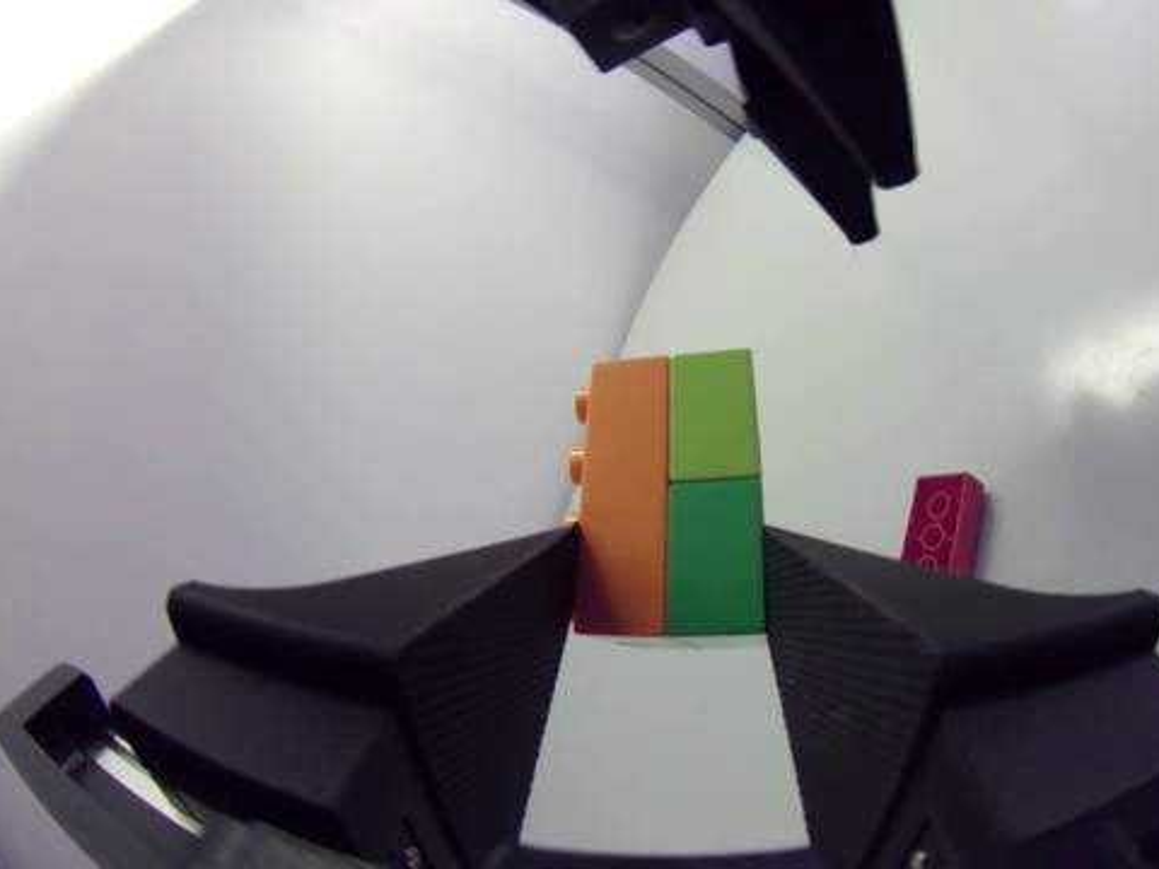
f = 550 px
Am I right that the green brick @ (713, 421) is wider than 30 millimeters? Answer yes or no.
no
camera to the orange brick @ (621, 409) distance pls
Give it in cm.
The camera is 11.6 centimeters from the orange brick @ (621, 409).
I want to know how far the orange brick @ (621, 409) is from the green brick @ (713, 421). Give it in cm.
Roughly 2.0 centimeters.
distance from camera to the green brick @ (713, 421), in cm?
About 11.2 centimeters from the camera.
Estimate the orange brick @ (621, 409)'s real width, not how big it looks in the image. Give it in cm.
The orange brick @ (621, 409): about 1.7 centimeters.
